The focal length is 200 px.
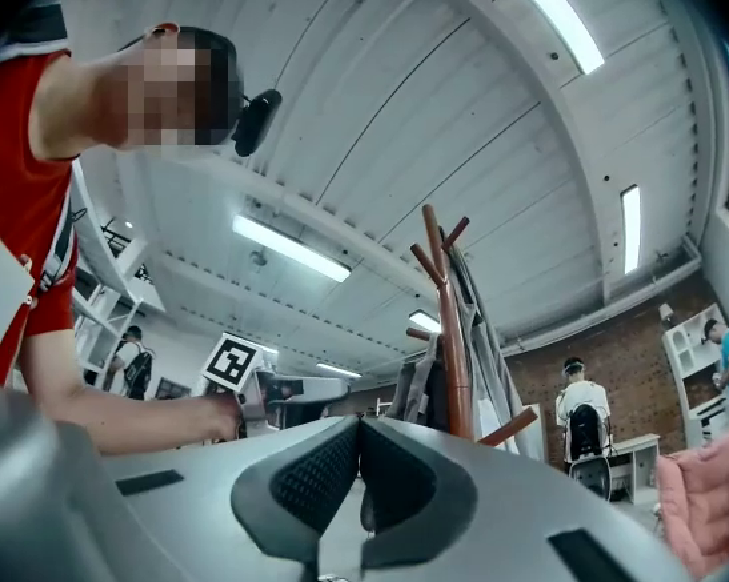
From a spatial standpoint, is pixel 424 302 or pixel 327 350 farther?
pixel 327 350

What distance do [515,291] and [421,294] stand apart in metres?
1.304

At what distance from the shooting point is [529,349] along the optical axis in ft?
9.252

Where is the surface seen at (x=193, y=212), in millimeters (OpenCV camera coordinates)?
(-1989, -962, 1890)

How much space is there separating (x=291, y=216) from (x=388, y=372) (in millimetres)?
4242

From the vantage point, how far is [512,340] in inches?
125.00

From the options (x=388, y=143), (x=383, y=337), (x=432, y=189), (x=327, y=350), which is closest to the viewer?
(x=388, y=143)

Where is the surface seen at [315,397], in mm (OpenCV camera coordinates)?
(-62, 134, 230)

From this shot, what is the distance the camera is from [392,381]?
4.653m

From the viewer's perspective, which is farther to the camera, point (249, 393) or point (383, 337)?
point (383, 337)

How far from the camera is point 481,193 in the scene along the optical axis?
153.1 cm

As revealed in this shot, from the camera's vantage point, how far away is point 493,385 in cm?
25.4

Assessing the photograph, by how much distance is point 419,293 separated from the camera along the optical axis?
268.6cm

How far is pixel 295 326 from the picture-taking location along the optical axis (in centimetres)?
382.5

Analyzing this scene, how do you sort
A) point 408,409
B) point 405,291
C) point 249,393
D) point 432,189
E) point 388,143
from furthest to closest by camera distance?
point 405,291 → point 432,189 → point 388,143 → point 408,409 → point 249,393

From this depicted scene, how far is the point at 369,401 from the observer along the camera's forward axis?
484.7cm

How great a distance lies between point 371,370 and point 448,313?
4.928 metres

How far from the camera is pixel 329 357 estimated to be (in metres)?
4.912

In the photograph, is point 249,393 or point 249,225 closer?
point 249,393

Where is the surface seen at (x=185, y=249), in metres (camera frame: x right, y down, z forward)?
(-2.603, -0.654, 2.372)

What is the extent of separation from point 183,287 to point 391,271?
386.6cm

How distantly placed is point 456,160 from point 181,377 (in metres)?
6.936

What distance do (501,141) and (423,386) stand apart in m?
1.831
